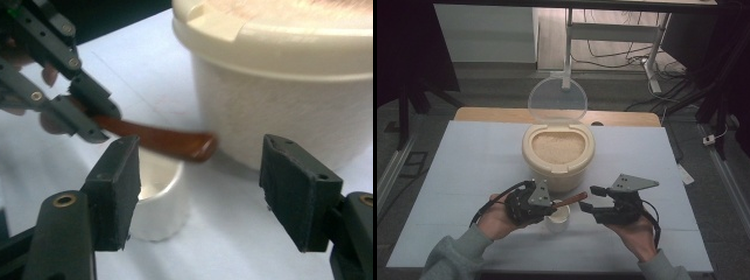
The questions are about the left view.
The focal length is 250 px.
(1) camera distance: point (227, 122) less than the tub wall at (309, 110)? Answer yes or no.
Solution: no
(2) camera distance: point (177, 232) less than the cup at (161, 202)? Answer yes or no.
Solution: no
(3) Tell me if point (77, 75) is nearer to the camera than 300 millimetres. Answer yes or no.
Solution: yes
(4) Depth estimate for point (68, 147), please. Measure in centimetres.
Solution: I'd say 30.4 centimetres.
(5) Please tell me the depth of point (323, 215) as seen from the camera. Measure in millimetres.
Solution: About 73 millimetres.
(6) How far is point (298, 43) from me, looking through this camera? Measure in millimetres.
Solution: About 127 millimetres.
